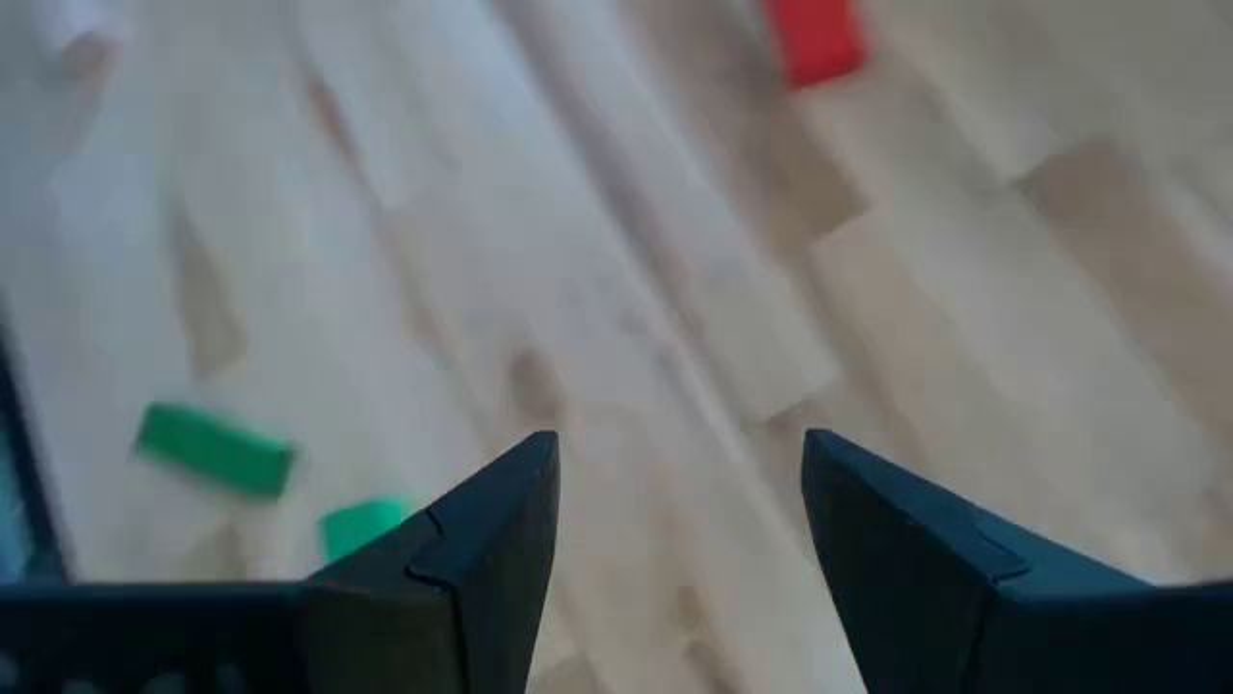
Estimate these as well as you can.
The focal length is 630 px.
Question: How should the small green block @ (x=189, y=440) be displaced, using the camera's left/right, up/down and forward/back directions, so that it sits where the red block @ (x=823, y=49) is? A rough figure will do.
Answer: right by 27 cm / up by 16 cm / back by 4 cm

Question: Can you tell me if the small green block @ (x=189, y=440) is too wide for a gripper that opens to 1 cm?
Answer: yes

